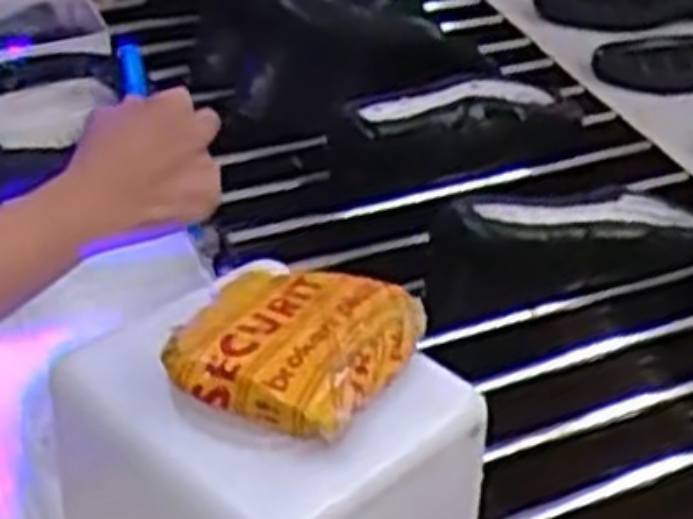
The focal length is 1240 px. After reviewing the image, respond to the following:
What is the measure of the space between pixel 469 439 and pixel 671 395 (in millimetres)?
373

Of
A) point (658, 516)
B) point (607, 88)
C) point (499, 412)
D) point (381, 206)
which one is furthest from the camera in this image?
point (607, 88)

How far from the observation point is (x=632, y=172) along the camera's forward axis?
111.0 centimetres

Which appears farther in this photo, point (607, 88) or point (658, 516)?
point (607, 88)

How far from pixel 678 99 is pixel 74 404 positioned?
878 millimetres

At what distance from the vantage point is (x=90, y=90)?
0.837 metres

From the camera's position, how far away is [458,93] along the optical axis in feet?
3.646

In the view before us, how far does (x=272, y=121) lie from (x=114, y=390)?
2.103 ft

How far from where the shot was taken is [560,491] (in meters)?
0.766

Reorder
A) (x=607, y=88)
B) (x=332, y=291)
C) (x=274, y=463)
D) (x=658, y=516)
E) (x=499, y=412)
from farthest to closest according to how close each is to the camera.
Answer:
(x=607, y=88) > (x=499, y=412) > (x=658, y=516) > (x=332, y=291) > (x=274, y=463)

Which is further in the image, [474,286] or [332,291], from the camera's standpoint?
[474,286]

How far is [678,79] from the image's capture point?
1326 millimetres

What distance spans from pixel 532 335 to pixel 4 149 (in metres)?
0.396

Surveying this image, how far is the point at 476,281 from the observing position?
3.194 ft

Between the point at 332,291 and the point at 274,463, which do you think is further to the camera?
the point at 332,291

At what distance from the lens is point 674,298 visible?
95.0 centimetres

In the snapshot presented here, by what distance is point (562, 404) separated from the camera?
33.10 inches

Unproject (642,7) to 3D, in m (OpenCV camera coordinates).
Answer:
(0.357, -0.303, 1.473)

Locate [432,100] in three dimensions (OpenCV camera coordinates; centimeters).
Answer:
(7.6, -14.1, 109.5)

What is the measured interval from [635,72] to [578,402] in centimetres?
58.9

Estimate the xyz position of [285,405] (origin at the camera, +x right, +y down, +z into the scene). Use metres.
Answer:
(-0.024, 0.057, 0.487)

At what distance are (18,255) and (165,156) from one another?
4.22 inches

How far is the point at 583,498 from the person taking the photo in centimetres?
76.5
